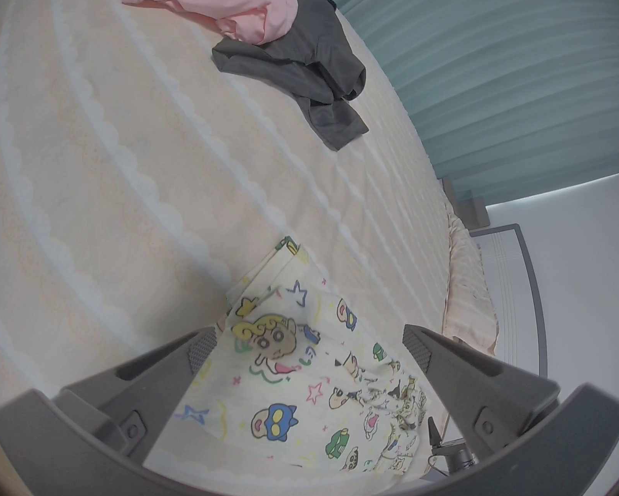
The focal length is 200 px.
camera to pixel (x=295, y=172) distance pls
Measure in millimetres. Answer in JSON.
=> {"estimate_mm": 224}
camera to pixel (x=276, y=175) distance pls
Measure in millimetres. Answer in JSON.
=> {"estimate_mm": 204}
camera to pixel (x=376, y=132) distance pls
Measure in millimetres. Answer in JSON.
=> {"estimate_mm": 438}
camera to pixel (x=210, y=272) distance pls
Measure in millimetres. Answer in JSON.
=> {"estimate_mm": 147}
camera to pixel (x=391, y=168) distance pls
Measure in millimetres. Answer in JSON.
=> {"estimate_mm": 459}
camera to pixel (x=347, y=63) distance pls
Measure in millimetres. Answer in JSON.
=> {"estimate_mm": 243}
